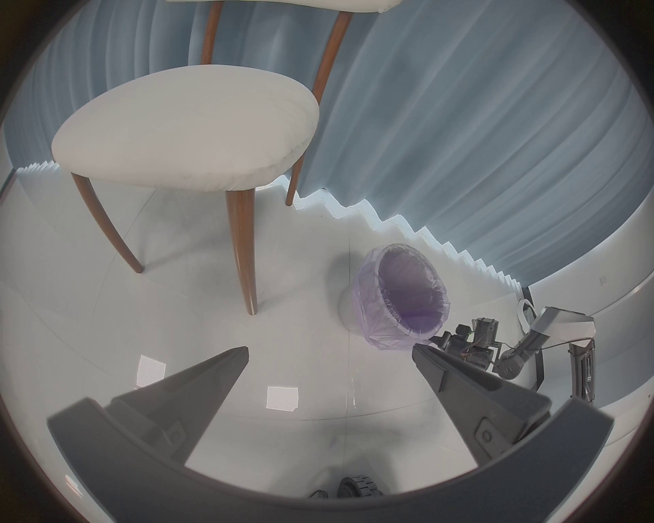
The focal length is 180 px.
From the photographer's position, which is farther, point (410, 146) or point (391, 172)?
point (391, 172)

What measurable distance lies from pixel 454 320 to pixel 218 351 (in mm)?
980

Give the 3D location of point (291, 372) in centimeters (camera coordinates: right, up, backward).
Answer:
(-10.0, -31.0, -43.8)

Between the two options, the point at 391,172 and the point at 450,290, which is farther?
the point at 450,290

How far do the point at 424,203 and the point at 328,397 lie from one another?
0.88m

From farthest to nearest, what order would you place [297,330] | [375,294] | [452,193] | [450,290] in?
1. [450,290]
2. [452,193]
3. [297,330]
4. [375,294]

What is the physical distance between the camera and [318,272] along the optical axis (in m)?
0.62

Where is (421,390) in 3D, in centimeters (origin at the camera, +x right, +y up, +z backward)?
(35.0, -47.5, -51.4)

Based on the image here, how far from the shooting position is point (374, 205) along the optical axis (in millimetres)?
802

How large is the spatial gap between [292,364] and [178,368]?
1.051 feet

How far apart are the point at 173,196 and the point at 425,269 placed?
3.175ft

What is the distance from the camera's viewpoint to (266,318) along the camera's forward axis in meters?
0.49

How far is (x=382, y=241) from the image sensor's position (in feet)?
2.65

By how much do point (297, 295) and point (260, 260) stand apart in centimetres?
17.2

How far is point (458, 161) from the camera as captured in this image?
55.0cm

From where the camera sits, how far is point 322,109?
0.41 metres

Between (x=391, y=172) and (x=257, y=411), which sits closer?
(x=257, y=411)

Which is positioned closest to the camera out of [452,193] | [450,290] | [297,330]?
[297,330]

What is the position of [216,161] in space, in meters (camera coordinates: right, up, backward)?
(-0.076, 0.070, -0.100)

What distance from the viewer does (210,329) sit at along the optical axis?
1.385 ft

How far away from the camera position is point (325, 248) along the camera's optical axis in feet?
2.24

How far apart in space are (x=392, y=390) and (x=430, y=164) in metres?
0.78

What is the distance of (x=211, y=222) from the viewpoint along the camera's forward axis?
577 millimetres
